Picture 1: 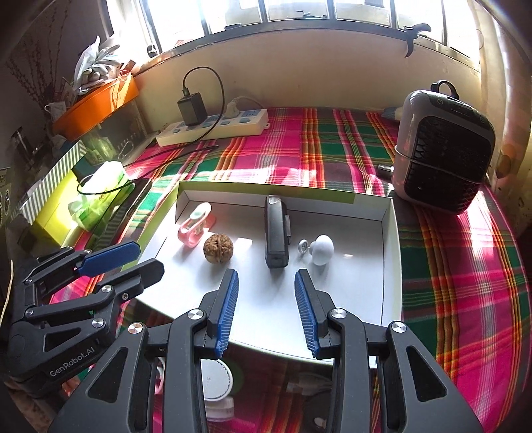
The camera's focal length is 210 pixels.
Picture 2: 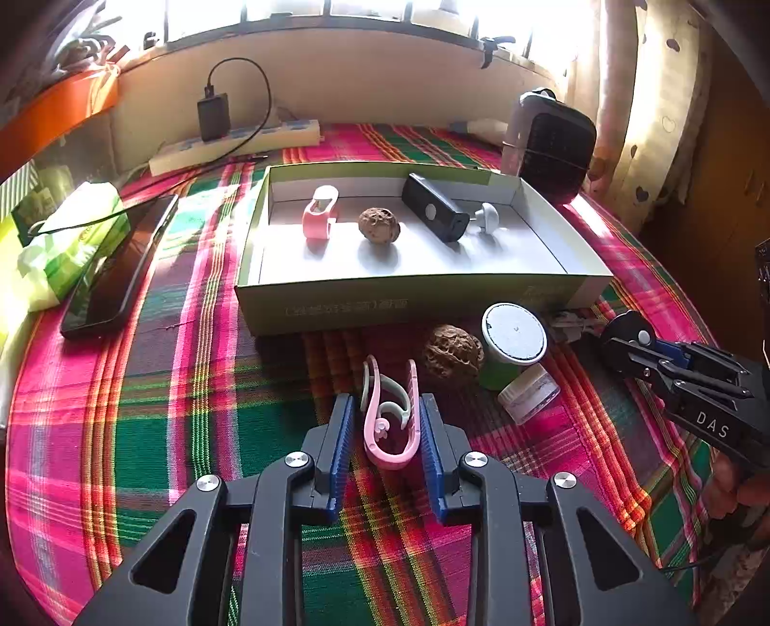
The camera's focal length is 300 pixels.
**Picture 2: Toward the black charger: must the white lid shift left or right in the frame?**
left

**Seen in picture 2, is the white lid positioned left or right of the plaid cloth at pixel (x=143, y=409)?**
right

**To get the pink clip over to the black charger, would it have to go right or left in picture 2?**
left

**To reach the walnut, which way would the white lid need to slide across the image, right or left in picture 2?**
left

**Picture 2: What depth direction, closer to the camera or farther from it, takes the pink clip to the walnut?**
farther

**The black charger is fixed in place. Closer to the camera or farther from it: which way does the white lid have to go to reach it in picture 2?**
farther

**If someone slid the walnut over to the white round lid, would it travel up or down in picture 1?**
down

